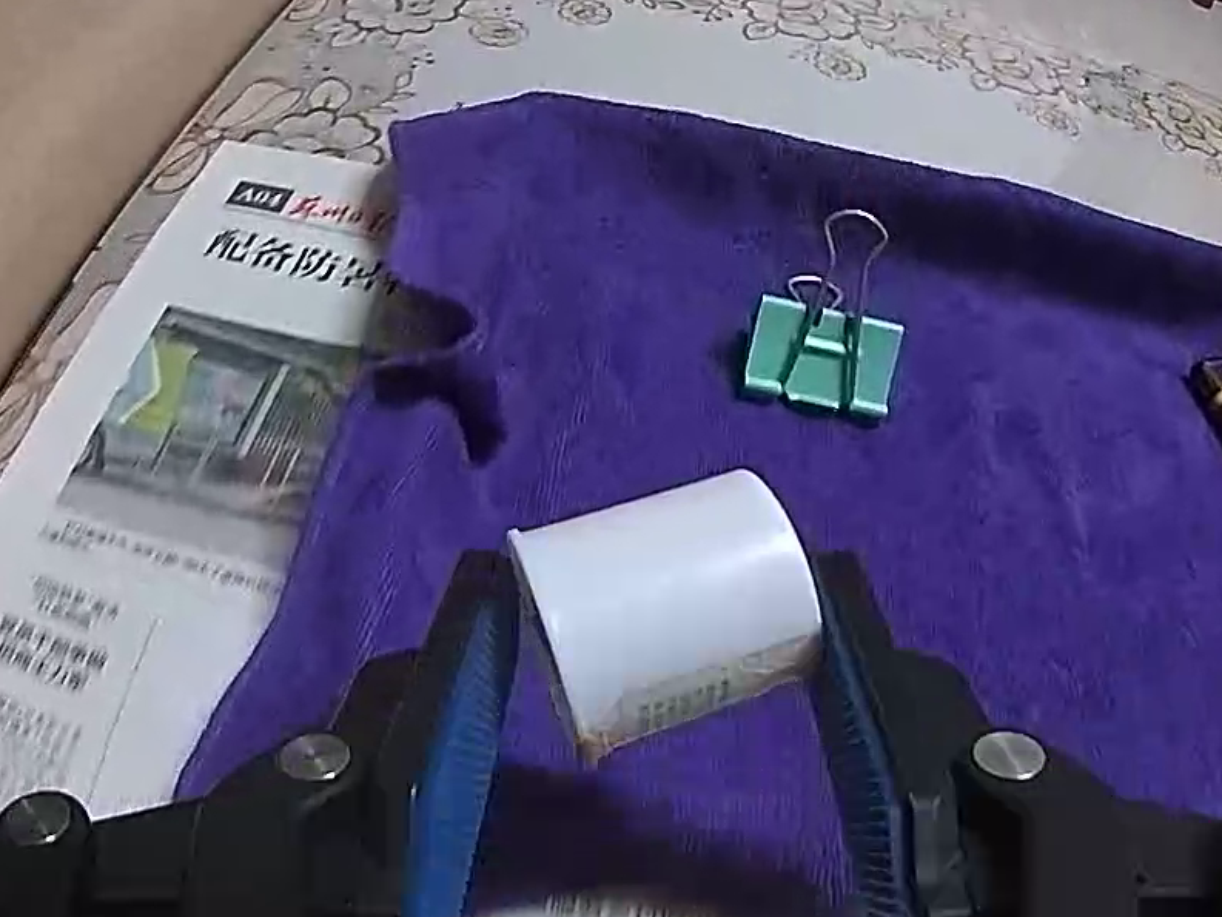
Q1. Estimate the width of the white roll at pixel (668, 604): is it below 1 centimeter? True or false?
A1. False.

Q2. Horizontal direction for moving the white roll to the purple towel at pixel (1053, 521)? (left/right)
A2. Right.

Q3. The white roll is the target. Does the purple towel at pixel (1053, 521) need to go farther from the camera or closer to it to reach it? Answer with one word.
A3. Closer.

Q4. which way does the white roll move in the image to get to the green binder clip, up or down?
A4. Up.

